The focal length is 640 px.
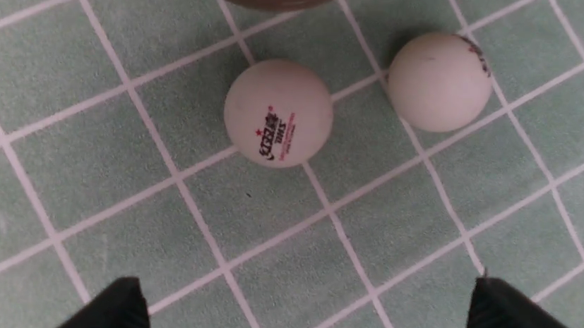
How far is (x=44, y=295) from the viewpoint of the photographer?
0.224 metres

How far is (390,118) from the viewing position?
26.8 cm

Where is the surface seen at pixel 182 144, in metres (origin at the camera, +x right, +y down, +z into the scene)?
(-0.042, -0.007, 0.244)

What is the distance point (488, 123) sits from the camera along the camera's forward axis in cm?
28.0

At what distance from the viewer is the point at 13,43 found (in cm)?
23.4

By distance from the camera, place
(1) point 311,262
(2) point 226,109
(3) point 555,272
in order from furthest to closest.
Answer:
(3) point 555,272 > (1) point 311,262 > (2) point 226,109

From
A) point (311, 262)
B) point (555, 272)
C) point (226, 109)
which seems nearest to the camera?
point (226, 109)

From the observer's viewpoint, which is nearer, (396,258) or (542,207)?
(396,258)

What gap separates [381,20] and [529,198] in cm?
10.1

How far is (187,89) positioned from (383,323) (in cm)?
12.1

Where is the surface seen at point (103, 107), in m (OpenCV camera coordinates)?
(-0.070, -0.021, 0.238)

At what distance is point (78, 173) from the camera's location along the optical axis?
0.233 m

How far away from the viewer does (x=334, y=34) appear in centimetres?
26.6

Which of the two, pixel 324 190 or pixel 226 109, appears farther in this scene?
pixel 324 190

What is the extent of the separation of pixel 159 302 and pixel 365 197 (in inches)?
3.57

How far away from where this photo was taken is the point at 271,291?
245 millimetres

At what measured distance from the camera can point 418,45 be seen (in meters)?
0.243

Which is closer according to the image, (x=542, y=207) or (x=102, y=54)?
(x=102, y=54)

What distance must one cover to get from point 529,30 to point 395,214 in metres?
0.109

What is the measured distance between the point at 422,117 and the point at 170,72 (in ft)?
0.324

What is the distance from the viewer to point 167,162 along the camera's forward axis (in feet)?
0.793

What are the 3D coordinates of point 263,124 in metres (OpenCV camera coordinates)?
(-0.010, -0.013, 0.216)

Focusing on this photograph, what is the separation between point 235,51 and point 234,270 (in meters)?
0.086
